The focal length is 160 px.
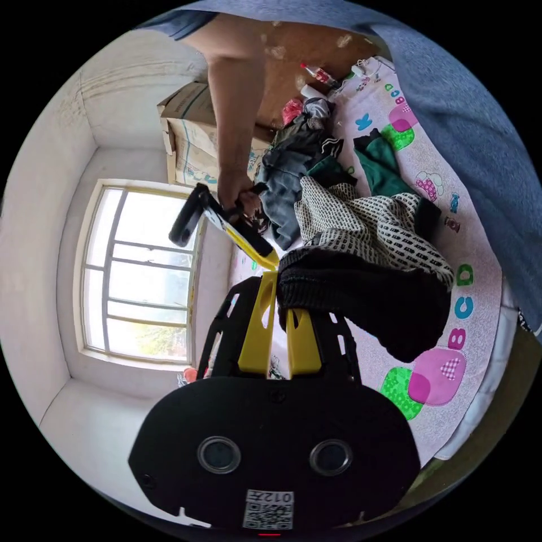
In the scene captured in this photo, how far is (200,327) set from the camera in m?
1.93

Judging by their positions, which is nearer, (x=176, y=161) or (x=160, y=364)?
(x=176, y=161)

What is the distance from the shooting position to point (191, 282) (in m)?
2.01

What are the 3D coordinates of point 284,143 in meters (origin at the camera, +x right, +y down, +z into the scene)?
(0.050, -0.607, 0.580)

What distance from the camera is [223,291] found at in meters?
2.04

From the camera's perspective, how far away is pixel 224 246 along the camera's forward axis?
2024 mm

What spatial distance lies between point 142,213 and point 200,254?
114.5 centimetres

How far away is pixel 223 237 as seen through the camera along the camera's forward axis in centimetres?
200.4

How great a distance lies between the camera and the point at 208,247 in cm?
193.7

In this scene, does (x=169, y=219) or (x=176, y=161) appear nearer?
(x=176, y=161)

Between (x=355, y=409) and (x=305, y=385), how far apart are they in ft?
0.07

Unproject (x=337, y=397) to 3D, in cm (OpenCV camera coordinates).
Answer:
(2.3, 4.4, 4.5)

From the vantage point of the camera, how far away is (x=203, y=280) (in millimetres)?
1927

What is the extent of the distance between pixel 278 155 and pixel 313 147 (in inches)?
6.66

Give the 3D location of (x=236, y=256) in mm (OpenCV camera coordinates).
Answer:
(-415, -223, 1714)

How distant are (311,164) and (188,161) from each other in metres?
1.45

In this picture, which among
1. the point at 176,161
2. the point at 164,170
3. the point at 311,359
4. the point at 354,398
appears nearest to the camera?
the point at 354,398

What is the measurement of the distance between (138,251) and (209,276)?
113.2cm

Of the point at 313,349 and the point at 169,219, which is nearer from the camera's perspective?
the point at 313,349

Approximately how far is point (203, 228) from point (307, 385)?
2.17 m

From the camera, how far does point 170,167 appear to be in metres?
1.29

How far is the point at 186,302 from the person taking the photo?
2034 mm

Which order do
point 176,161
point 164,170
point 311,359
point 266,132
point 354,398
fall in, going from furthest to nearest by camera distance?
point 164,170 > point 176,161 > point 266,132 > point 311,359 > point 354,398
